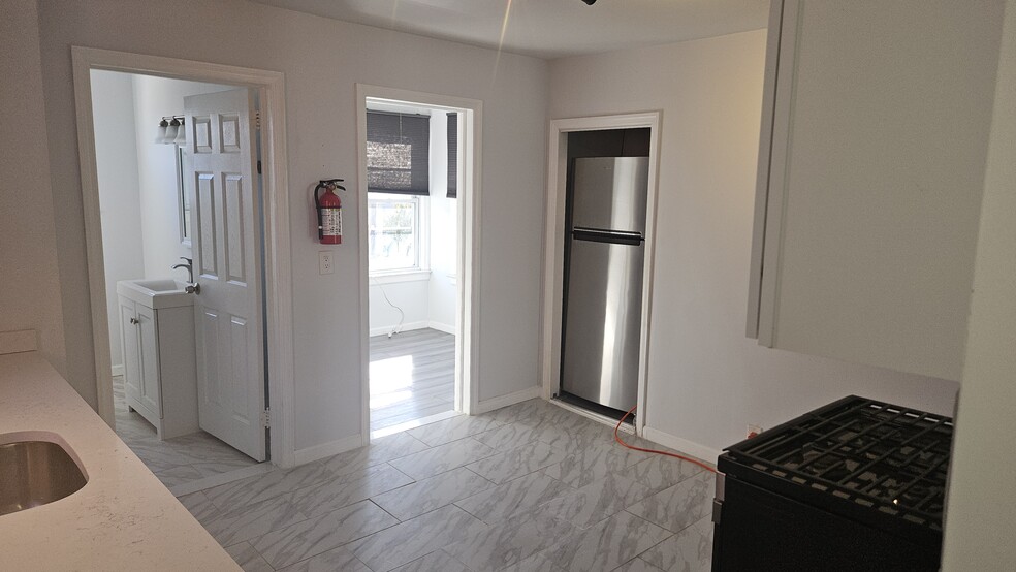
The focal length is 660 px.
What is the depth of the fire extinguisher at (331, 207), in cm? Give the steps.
Edges: (329, 179), (329, 245)
True size ~ 35.4 cm
Size in the image = 245 - 179 = 66 px
Distance = focal length * true size / size in the image = 660 * 35.4 / 66 = 354.0 cm
